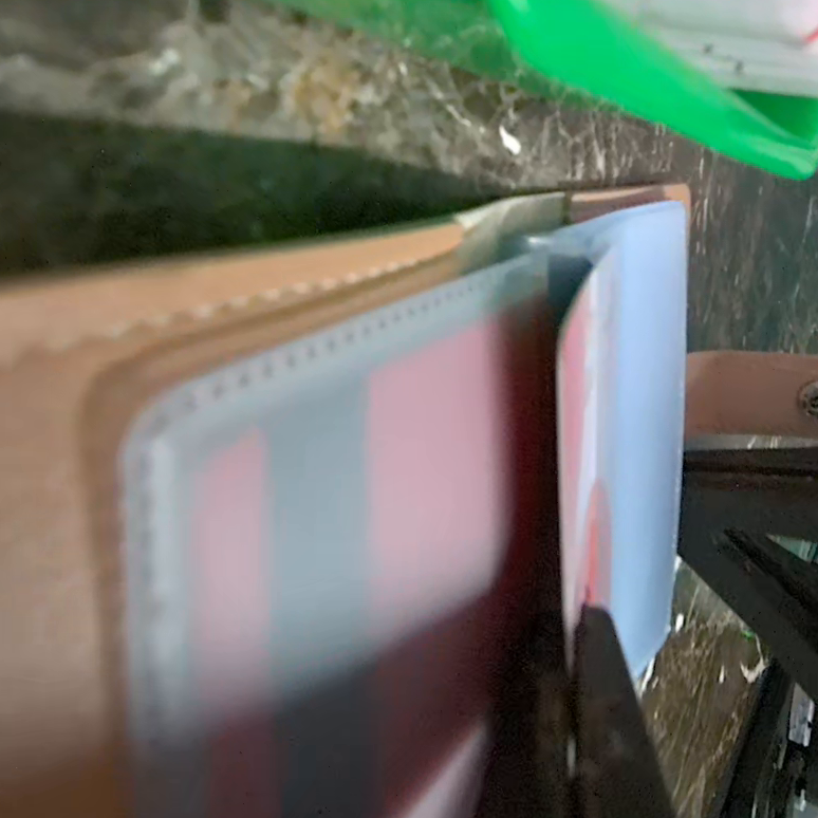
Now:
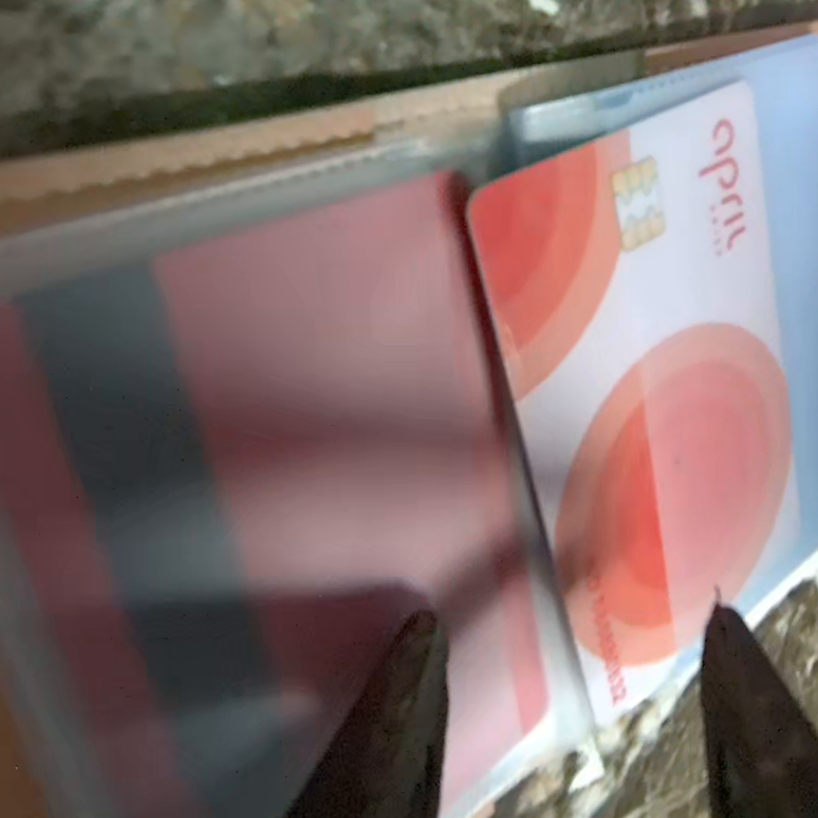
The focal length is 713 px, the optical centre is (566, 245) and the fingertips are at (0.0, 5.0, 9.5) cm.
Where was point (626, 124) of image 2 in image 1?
[595, 261]
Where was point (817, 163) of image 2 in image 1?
[673, 306]
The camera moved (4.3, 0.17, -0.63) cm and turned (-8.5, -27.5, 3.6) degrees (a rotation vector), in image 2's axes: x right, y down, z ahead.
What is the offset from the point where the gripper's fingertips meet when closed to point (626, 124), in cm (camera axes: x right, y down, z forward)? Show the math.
In image 1: (595, 261)
Lens distortion: small
With the camera's turn undone = (595, 261) rotated by (8.5, 27.5, -3.6) degrees = (975, 133)
Parallax in x = 975 - 626 = 349 px
Pixels from centre = 975 - 566 = 409 px
Depth = (focal length · move right - pixels from centre · move ahead) / parallax = (713 · 4.3 - 409 · (-0.63)) / 349 = (3065.9 - (-257.67)) / 349 = 3323.57 / 349 = 9.5 cm
Right of the camera = (x - centre x) · depth / focal length = (626 - 566) · 9.5 / 713 = 0.8 cm
Down from the camera = (y - centre y) · depth / focal length = (124 - 245) · 9.5 / 713 = -1.6 cm
From the fingertips = (right, down, depth) - fingertips = (0.8, -1.6, 9.5) - (0.0, 5.0, 9.5) = (0.8, -6.6, 0.0) cm
Is that point where the fingertips would close? no
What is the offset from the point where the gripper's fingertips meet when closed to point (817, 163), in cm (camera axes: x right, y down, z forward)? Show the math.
In image 1: (673, 306)
Lens distortion: small
With the camera's turn undone = (673, 306) rotated by (8.5, 27.5, -3.6) degrees = (1086, 179)
Parallax in x = 1086 - 817 = 269 px
Pixels from centre = 1086 - 566 = 520 px
Depth = (focal length · move right - pixels from centre · move ahead) / parallax = (713 · 4.3 - 520 · (-0.63)) / 269 = (3065.9 - (-327.6)) / 269 = 3393.5 / 269 = 12.6 cm
Right of the camera = (x - centre x) · depth / focal length = (817 - 566) · 12.6 / 713 = 4.4 cm
Down from the camera = (y - centre y) · depth / focal length = (163 - 245) · 12.6 / 713 = -1.4 cm
From the fingertips = (right, down, depth) - fingertips = (4.4, -1.4, 12.6) - (0.0, 5.0, 9.5) = (4.4, -6.4, 3.1) cm
Is that point where the fingertips would close? no
